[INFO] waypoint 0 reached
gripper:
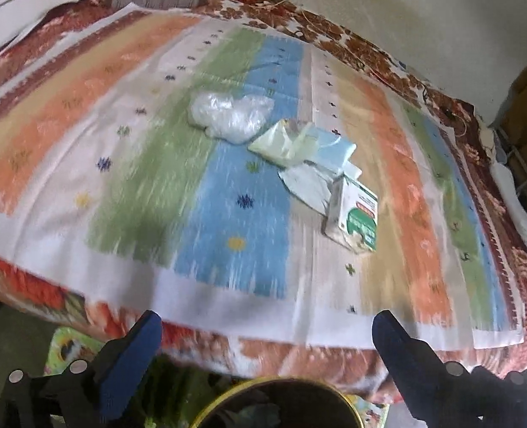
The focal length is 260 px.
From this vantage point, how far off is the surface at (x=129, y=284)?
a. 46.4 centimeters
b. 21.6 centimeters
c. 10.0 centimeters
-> b
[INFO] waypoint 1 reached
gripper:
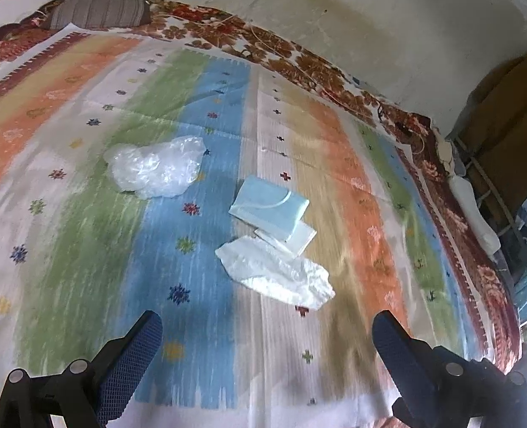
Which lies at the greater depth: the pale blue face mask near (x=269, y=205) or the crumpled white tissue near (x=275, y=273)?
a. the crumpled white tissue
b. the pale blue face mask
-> b
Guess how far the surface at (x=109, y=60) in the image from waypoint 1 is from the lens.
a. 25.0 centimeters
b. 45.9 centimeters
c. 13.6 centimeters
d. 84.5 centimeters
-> b
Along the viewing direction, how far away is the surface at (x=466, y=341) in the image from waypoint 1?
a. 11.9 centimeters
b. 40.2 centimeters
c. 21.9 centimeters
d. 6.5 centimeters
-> b
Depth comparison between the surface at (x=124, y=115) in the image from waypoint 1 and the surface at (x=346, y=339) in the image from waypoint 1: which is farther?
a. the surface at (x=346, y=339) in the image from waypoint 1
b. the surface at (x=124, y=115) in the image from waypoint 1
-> b
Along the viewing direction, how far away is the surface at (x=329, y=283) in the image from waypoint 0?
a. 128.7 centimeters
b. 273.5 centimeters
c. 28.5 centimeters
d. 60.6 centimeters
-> c
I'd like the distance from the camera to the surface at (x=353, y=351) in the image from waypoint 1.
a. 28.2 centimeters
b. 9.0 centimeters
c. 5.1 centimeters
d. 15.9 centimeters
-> a
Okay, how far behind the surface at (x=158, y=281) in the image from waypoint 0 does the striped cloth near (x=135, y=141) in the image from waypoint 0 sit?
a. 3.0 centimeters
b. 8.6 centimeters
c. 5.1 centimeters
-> b
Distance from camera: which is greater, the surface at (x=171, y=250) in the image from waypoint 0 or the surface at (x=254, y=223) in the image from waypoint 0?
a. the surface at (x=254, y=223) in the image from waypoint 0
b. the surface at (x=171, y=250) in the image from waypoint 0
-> a
